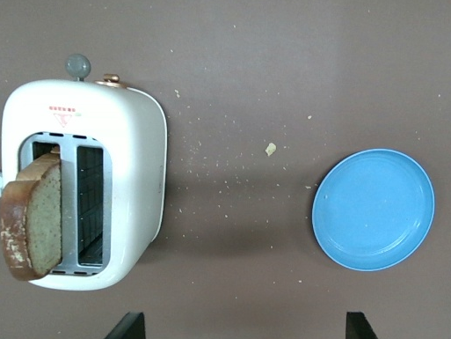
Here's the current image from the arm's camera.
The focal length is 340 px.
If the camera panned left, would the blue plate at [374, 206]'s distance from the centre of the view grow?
Yes

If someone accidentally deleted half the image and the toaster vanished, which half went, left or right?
Left

